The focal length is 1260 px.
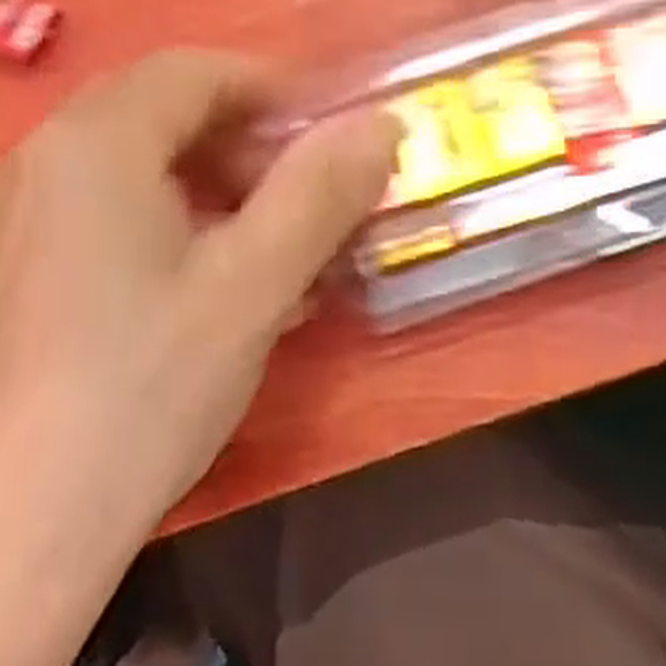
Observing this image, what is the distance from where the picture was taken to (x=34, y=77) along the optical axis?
33.0cm

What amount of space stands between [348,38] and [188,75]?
0.072 m

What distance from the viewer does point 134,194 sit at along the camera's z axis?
0.241 metres

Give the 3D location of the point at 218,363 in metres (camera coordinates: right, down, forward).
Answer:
(-0.022, 0.006, 0.240)

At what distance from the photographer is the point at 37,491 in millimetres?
216

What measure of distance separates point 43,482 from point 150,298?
1.61 inches

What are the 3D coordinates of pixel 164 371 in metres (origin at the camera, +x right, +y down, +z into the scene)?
(-0.031, 0.007, 0.232)

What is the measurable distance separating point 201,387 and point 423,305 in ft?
0.278

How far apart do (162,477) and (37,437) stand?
25mm

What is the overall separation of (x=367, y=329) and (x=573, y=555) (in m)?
0.096

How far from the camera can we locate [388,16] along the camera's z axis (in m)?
0.327

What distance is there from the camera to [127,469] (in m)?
0.225

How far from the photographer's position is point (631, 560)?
35.2 cm

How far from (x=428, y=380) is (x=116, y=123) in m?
0.101

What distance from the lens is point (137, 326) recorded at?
232 mm

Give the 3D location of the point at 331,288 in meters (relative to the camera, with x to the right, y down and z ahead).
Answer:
(0.000, -0.010, 0.302)

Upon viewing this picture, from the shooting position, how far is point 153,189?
0.244 m

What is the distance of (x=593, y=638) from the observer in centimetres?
34.5
